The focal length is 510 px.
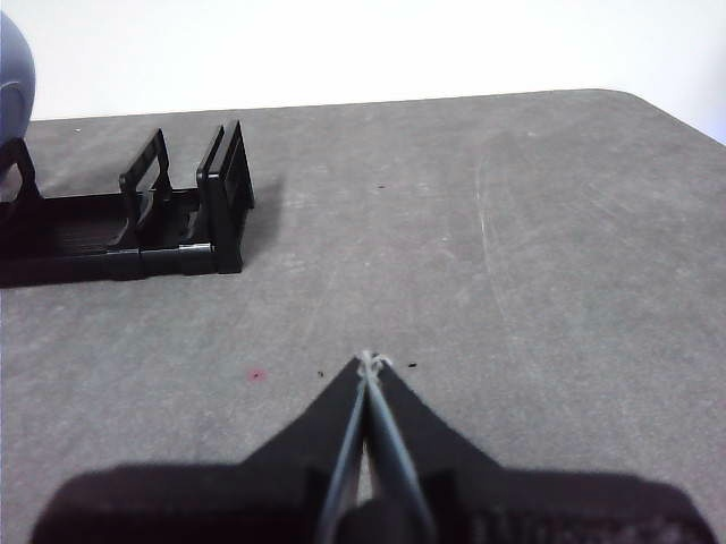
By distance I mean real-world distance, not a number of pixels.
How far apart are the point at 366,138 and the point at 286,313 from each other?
33.7 centimetres

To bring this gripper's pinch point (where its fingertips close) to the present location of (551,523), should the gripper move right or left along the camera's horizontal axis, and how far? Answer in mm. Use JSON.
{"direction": "right", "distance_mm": 19}

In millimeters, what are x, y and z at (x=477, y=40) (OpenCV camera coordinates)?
(144, -316, 704)

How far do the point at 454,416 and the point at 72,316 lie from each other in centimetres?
25.8

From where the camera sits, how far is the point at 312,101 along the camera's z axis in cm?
73.4

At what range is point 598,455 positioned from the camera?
0.801 ft

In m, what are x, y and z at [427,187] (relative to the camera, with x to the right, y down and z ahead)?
(0.054, -0.081, 0.498)

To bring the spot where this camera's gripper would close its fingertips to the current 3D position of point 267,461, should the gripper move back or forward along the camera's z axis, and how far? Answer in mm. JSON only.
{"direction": "back", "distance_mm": 57}

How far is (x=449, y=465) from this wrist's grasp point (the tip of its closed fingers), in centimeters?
5.6

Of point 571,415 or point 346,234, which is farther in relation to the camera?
point 346,234

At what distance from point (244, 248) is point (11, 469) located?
0.215 m

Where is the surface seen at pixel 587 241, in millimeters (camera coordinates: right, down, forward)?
(170, -23, 405)

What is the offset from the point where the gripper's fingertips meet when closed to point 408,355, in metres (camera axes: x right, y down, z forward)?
(0.022, 0.025, 0.171)

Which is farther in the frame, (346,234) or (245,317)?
(346,234)

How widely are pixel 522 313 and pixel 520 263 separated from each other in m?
0.061

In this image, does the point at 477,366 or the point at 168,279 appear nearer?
the point at 477,366

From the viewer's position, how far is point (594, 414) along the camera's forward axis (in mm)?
265

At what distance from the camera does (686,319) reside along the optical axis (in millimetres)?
325

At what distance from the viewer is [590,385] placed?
0.280 metres

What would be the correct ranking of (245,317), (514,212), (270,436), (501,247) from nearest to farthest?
(270,436), (245,317), (501,247), (514,212)

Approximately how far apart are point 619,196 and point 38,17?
71.8 centimetres

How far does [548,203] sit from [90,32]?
0.611 meters

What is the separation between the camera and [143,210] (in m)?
0.403

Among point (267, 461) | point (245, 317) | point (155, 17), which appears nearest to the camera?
point (267, 461)

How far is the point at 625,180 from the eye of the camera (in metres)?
0.496

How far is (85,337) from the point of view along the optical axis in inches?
12.75

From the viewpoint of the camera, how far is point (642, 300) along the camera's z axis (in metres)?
0.342
